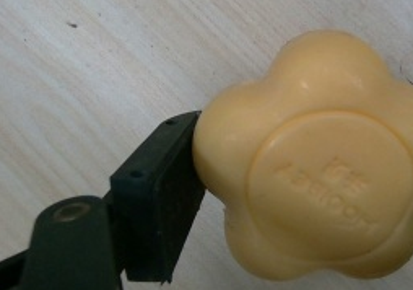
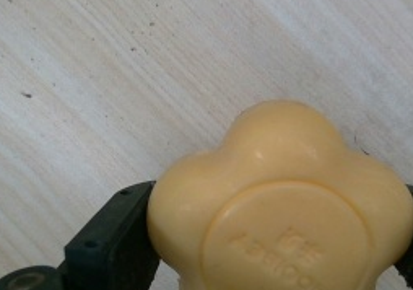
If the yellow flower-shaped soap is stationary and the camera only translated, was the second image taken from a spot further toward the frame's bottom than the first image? No
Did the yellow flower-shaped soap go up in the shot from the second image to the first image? Yes
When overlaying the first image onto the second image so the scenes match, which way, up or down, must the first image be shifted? Down
